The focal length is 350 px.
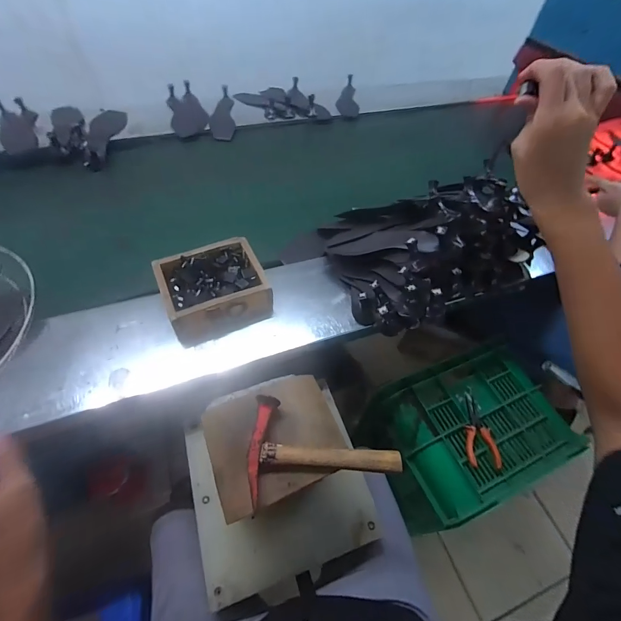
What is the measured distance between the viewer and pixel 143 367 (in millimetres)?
585

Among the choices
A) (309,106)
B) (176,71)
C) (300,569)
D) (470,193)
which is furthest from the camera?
(176,71)

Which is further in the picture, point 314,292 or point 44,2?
point 44,2

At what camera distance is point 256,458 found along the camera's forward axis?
0.456 meters

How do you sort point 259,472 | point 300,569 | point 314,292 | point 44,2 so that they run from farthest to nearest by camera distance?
point 44,2
point 314,292
point 300,569
point 259,472

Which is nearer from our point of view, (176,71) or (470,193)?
(470,193)

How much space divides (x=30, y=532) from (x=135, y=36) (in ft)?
6.705

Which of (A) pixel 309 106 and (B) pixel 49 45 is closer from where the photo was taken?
(A) pixel 309 106

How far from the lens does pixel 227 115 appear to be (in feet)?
3.509

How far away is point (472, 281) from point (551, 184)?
350 mm

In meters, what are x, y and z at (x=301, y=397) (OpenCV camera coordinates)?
(-0.014, 0.131, 0.524)

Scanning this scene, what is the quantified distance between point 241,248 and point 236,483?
41.3cm

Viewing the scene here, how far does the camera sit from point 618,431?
0.326 metres

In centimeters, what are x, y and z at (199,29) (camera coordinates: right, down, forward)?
(-54.8, -139.1, 169.3)

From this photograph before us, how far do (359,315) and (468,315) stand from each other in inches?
20.83

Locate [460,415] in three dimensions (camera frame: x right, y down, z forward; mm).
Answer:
(345, 240, 800)

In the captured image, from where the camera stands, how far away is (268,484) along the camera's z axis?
1.497ft

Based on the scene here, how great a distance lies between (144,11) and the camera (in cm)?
155.9

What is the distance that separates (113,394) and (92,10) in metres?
1.814

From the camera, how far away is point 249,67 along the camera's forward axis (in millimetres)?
1894

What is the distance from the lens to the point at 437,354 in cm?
141.8

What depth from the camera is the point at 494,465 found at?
73.4 cm

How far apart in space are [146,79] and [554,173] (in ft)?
6.607
